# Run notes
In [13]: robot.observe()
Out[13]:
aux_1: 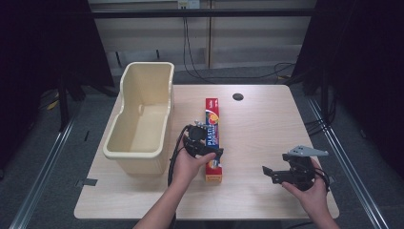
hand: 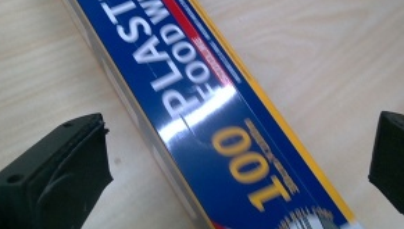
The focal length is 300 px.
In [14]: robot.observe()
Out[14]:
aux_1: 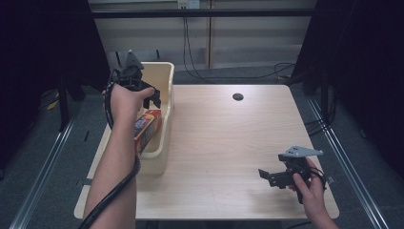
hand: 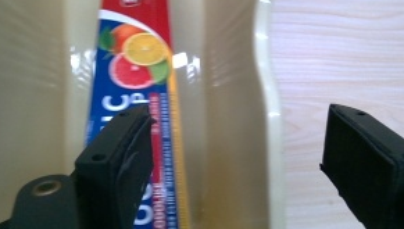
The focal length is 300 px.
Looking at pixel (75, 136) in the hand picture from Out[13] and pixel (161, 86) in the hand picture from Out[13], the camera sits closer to pixel (75, 136) in the hand picture from Out[13].
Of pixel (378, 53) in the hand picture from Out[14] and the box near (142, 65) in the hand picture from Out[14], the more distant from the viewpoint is pixel (378, 53) in the hand picture from Out[14].
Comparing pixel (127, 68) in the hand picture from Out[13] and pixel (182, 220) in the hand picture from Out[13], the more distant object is pixel (182, 220) in the hand picture from Out[13].
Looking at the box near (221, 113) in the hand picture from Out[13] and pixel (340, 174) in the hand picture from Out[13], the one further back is pixel (340, 174) in the hand picture from Out[13].
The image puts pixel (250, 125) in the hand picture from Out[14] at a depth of seven inches.
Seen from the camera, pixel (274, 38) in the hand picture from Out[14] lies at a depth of thirteen inches.
